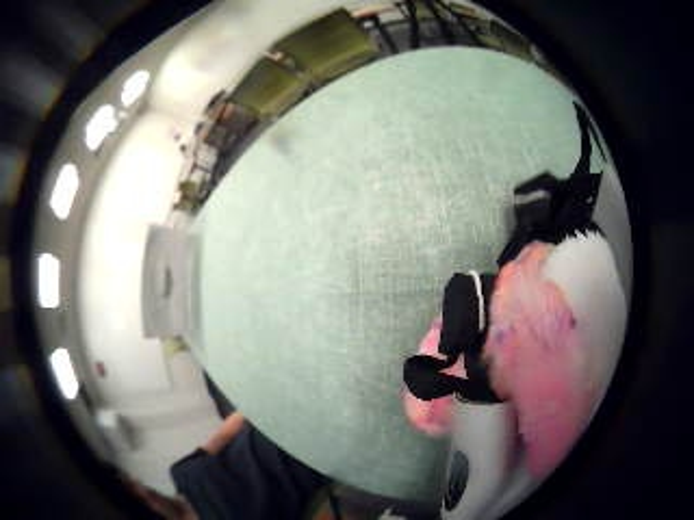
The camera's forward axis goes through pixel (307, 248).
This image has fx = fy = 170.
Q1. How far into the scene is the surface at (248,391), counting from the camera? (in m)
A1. 0.165 metres.

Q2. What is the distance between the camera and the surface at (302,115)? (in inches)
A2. 6.8 inches.

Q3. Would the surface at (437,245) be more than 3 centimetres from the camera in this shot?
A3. Yes.

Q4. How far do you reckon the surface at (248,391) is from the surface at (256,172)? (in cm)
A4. 29.5 centimetres.

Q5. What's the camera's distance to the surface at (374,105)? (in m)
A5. 0.107 metres.

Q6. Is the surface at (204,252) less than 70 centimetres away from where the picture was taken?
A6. Yes.

